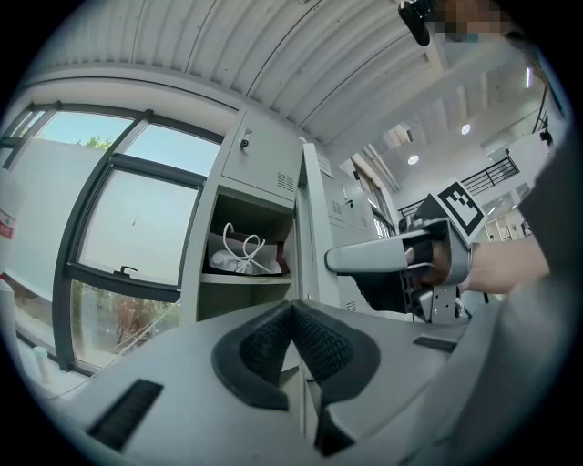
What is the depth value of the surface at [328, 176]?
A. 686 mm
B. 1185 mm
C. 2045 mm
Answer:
A
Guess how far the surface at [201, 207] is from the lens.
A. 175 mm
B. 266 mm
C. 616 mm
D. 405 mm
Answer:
B
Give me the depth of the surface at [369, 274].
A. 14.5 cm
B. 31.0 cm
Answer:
A
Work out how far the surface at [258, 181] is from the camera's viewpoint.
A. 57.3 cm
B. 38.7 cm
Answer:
B
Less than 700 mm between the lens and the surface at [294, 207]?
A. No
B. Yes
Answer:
B
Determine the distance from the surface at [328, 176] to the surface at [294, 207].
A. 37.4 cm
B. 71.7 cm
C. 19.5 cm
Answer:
A
